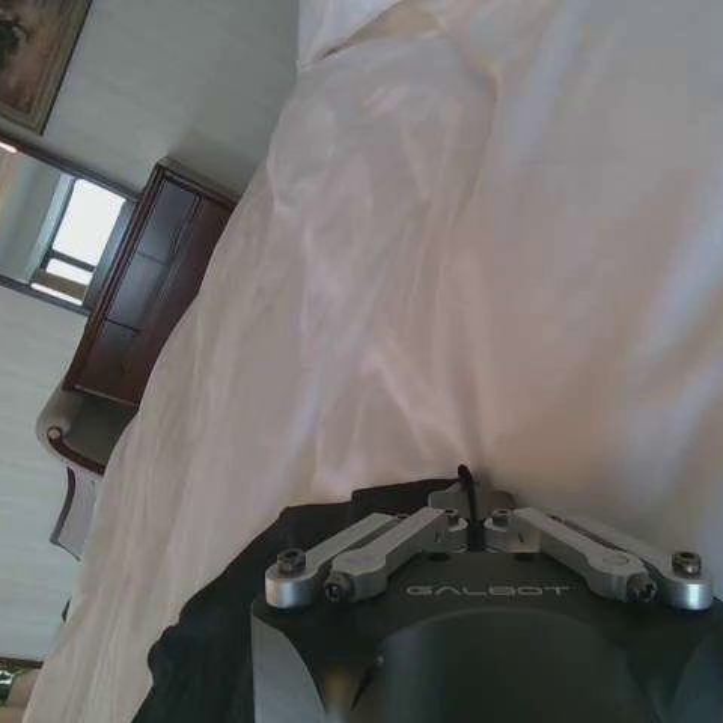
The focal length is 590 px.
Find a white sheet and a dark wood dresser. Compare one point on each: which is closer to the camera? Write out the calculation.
White sheet: pixel (591, 252), depth ≈ 17.7 cm
Dark wood dresser: pixel (179, 219), depth ≈ 268.4 cm
Comparison: 17.7 < 268.4
Closer: white sheet
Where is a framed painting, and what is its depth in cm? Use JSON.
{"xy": [18, 41], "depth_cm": 262.9}
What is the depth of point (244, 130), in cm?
306.7
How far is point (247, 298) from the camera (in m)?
0.66
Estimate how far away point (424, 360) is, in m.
0.26
